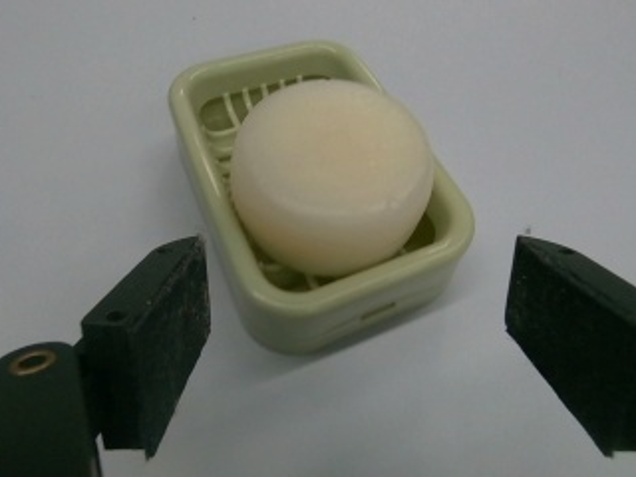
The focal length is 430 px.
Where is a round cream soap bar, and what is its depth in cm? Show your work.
Pixel: (334, 173)
Edges: (231, 178), (432, 178)
Size in the image = 432 - 231 = 201 px
Actual size ≈ 6.5 cm
Distance = focal length * actual size / size in the image = 430 * 6.5 / 201 = 13.9 cm
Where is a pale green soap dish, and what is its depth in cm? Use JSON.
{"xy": [446, 255], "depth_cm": 13.9}
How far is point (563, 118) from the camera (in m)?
0.22
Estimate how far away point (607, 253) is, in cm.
18.0
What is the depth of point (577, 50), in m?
0.25
